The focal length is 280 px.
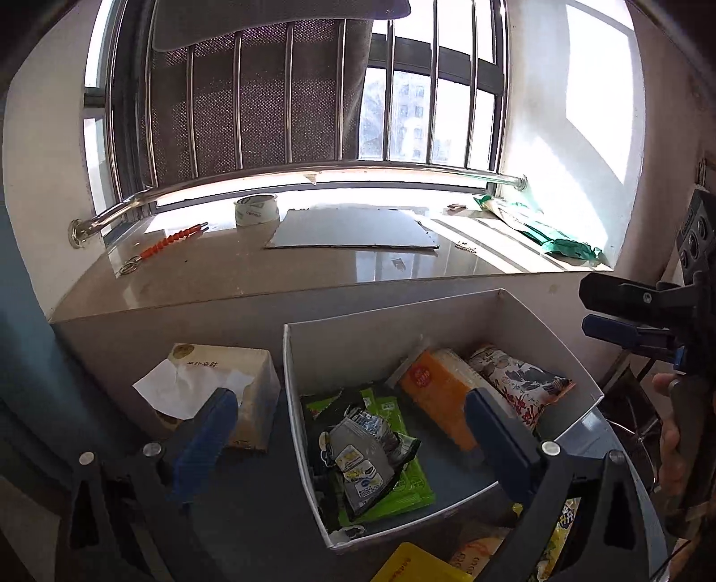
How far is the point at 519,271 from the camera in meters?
0.386

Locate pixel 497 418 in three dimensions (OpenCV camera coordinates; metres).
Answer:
(0.050, 0.037, 0.080)

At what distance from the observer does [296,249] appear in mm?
419

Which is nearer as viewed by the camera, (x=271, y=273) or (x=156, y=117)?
(x=271, y=273)

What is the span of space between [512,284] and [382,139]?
1.662 ft

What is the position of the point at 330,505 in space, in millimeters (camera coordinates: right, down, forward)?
(-20, 168, 193)

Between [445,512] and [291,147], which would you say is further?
[291,147]

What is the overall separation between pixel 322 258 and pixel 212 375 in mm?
223

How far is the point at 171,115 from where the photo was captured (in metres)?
0.454

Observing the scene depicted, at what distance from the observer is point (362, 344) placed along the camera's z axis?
0.306 metres

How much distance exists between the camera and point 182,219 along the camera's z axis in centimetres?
59.8

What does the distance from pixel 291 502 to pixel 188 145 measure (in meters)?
0.778

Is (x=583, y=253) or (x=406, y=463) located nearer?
(x=406, y=463)

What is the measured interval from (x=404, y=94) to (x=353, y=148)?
0.701 ft

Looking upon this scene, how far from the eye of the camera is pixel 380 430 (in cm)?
22.5

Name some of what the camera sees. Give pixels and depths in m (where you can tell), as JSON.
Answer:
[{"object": "white box", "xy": [296, 403]}, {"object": "crumpled grey packet", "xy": [363, 461], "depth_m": 0.196}, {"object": "orange packet", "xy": [441, 394], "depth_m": 0.293}]

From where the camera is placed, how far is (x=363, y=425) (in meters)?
0.221

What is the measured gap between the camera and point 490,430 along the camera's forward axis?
0.081 metres
